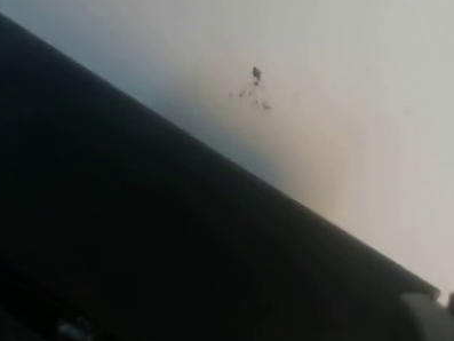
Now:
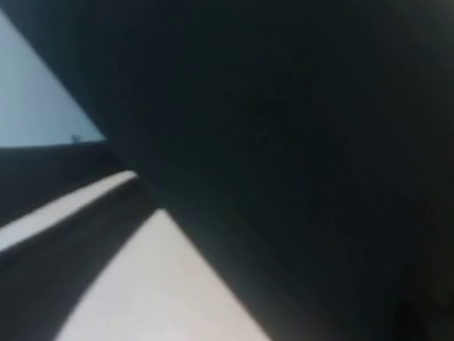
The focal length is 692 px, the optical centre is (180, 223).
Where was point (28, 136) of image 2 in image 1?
out of view
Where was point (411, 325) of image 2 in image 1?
on the gripper
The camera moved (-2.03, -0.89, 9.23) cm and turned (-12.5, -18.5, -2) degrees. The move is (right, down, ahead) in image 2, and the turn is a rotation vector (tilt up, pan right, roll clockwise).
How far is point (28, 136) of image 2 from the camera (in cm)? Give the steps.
Match in image 1: out of view, so can't triangulate
Depth by eye ≈ 21.9 cm
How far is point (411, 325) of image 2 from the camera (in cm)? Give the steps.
Match in image 1: it moves with the camera, so can't triangulate
Depth by eye ≈ 10.7 cm
